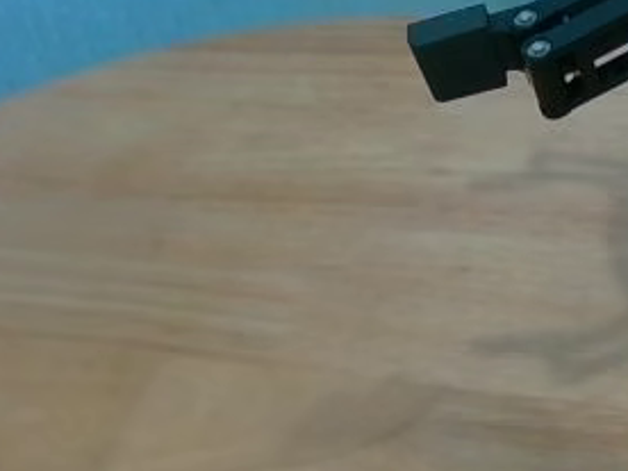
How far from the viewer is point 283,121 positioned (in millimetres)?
434

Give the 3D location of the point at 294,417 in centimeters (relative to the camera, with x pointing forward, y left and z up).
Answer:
(30.7, 0.6, -6.3)

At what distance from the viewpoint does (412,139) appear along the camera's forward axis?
404 millimetres

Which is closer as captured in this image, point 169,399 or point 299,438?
point 299,438

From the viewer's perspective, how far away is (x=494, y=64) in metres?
0.197

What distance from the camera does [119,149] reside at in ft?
1.460

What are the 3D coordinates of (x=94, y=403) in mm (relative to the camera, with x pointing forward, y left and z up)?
(332, 78, -61)

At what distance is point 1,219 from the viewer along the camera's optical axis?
0.424 metres

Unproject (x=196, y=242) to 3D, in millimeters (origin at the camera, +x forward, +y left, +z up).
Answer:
(385, 47, -4)

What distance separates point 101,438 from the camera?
31.9 centimetres

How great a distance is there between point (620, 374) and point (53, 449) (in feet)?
0.648

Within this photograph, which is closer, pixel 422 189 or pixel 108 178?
pixel 422 189

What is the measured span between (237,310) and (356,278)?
47 millimetres

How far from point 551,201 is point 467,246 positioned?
41 mm

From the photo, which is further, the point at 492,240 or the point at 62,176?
the point at 62,176

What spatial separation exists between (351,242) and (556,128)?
10.8 cm

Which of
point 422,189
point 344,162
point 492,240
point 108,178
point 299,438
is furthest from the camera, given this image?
point 108,178

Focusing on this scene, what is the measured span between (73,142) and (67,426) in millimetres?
174

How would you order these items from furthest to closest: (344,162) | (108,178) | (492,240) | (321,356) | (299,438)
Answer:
(108,178) → (344,162) → (492,240) → (321,356) → (299,438)

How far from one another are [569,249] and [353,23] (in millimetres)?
203

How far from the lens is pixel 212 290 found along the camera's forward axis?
36.2 cm

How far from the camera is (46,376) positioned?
13.65 inches

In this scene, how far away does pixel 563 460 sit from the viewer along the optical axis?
0.888 ft
